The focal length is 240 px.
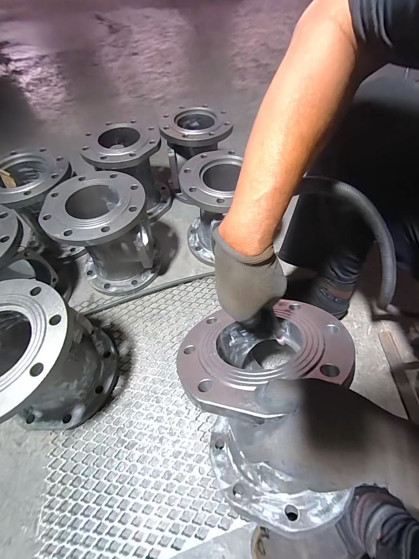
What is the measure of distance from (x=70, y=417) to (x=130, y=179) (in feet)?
1.904

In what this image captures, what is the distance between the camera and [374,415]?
7.96 inches

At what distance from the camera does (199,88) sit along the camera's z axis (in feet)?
5.095

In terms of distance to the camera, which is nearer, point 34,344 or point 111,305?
point 34,344

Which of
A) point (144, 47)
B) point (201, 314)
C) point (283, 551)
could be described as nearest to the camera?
point (283, 551)

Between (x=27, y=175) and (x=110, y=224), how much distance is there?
1.361ft

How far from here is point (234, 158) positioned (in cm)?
66.4

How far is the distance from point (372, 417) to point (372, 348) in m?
0.502

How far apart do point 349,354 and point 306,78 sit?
0.957 ft

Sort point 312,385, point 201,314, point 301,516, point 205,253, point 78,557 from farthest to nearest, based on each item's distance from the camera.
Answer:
1. point 205,253
2. point 201,314
3. point 78,557
4. point 301,516
5. point 312,385

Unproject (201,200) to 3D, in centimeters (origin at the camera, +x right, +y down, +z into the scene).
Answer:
(-1.8, -18.9, 56.9)

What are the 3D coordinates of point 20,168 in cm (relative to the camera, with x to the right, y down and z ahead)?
(-54.7, -32.1, 68.8)

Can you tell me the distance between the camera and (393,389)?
1.860 feet

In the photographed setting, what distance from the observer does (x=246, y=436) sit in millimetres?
234

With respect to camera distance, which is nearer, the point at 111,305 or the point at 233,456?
the point at 233,456

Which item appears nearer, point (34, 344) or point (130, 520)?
point (34, 344)

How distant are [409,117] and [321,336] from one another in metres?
0.311

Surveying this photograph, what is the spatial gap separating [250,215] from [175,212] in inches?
28.55

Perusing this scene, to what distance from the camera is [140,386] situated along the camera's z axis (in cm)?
57.6

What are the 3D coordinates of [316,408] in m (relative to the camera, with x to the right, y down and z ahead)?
(0.097, 0.117, 0.215)

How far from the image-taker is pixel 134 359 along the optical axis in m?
0.610

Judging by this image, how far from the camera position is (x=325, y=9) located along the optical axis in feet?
0.625

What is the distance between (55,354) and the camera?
1.228 ft
